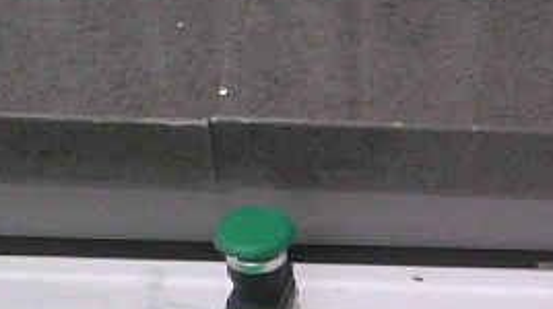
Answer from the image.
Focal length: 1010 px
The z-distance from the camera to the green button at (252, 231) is 0.48m.
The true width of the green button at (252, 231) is 0.04m.
